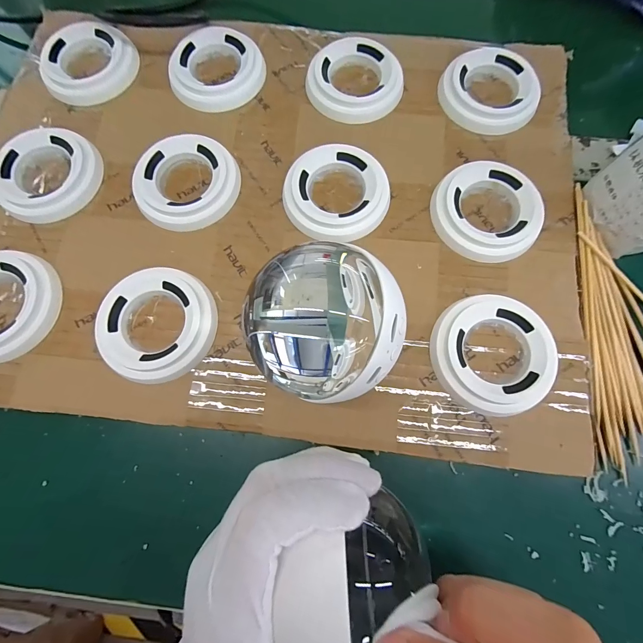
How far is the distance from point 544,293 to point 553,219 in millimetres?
54

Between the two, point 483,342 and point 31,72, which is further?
point 31,72

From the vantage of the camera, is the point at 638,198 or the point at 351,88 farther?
the point at 351,88

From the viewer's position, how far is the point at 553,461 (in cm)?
19.2

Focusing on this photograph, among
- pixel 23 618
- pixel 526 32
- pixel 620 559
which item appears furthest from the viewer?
pixel 23 618

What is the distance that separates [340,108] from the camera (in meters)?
0.248

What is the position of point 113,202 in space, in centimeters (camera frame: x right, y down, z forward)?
(-14.7, -8.3, 23.7)

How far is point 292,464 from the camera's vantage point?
0.144m

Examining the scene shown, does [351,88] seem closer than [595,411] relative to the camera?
No

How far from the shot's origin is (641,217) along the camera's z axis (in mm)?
202

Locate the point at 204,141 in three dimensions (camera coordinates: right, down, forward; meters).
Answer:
(-0.082, -0.126, 0.235)

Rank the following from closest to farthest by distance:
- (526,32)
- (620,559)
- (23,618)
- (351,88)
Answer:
1. (620,559)
2. (351,88)
3. (526,32)
4. (23,618)

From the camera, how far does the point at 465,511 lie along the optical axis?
196 mm

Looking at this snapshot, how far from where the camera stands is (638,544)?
7.42 inches

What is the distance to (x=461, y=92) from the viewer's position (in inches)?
9.68

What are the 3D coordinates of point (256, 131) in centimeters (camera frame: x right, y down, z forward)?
(-4.9, -14.2, 25.1)

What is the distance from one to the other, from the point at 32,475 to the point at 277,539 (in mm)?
172

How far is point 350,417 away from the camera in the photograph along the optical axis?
19.3 centimetres

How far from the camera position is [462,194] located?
22.8cm

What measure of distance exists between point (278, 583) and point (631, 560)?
0.201m

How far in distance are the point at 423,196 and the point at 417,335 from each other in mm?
100

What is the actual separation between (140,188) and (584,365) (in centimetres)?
30.9
